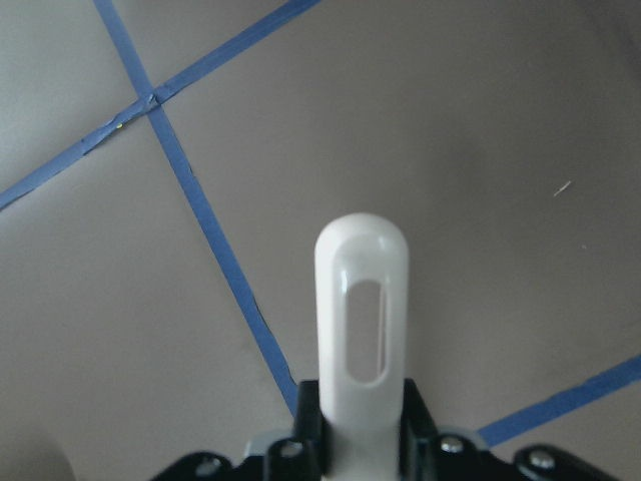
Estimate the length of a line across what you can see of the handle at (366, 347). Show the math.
Actual span ≈ 2.5 cm
Opposite edges: (318, 347), (404, 347)
Apparent span = 404 - 318 = 86 px
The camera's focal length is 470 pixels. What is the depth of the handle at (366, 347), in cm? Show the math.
Distance = focal length * actual span / apparent span = 470 * 2.5 / 86 = 13.7 cm
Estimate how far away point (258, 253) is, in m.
0.249
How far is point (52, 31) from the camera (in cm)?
28.1
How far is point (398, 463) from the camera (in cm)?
14.0
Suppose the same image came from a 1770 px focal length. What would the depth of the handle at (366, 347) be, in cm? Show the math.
Distance = focal length * actual span / apparent span = 1770 * 2.5 / 86 = 51.5 cm
